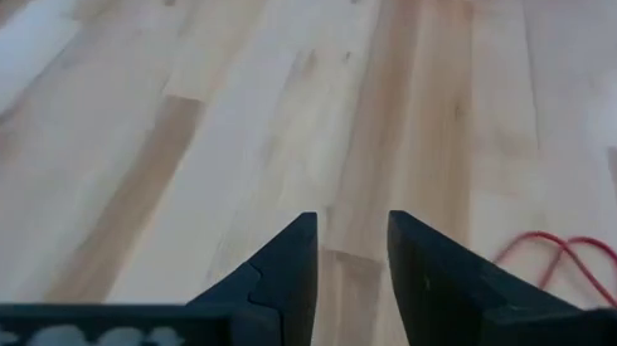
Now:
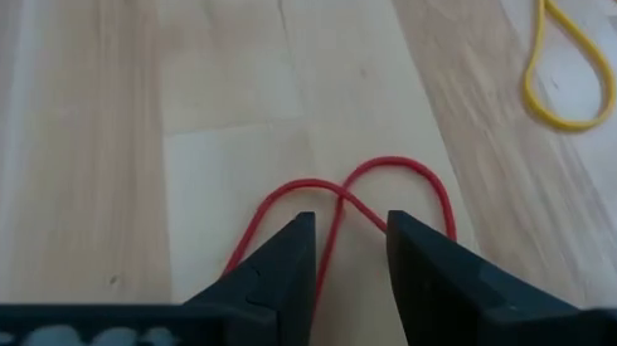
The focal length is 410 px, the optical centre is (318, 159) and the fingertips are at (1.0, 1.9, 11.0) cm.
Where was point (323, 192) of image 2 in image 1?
[550, 243]
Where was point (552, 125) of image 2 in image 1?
out of view
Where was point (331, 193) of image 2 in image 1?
[556, 244]
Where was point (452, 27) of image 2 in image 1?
out of view
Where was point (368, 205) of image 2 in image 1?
[581, 261]
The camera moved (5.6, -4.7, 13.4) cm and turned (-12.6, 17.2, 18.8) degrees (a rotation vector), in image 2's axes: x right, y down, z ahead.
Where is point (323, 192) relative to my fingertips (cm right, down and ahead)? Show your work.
Match in image 1: (550, 243)
Lens distortion: small
Without the rotation = (550, 243) rotated by (12.6, -17.2, -18.8) degrees = (407, 97)
Disparity in y = 97 - 192 = -95 px
Pixels from centre = 97 - 159 = -62 px
Depth = (focal length * move down - pixels from centre * move ahead) / disparity = (410 * (-4.7) - (-62) * 13.4) / (-95) = (-1927 - (-830.8)) / (-95) = -1096.2 / (-95) = 11.5 cm
Right of the camera = (x - centre x) * depth / focal length = (323 - 318) * 11.5 / 410 = 0.1 cm
Down from the camera = (y - centre y) * depth / focal length = (192 - 159) * 11.5 / 410 = 0.9 cm
Offset = (right, down, depth) - fingertips = (0.1, 0.9, 11.5) - (1.0, 1.9, 11.0) = (-0.9, -1.0, 0.5) cm
Between the fingers? maybe
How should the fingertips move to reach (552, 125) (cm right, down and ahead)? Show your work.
Match in image 1: out of view, so can't triangulate
Depth ≈ 14.2 cm
Right of the camera = (x - centre x) * depth / focal length = (552 - 318) * 14.2 / 410 = 8.1 cm
Down from the camera = (y - centre y) * depth / focal length = (125 - 159) * 14.2 / 410 = -1.2 cm
Offset = (right, down, depth) - fingertips = (8.1, -1.2, 14.2) - (1.0, 1.9, 11.0) = (7.1, -3.1, 3.2) cm
Between the fingers? no
